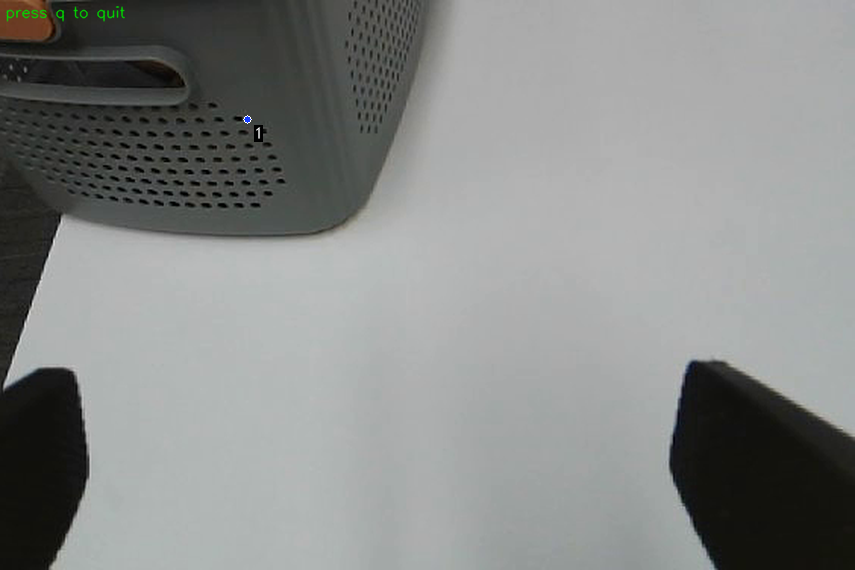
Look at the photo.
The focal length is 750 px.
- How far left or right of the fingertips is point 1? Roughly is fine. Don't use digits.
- left six centimetres
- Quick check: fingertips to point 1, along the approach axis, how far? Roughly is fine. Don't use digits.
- twenty-eight centimetres
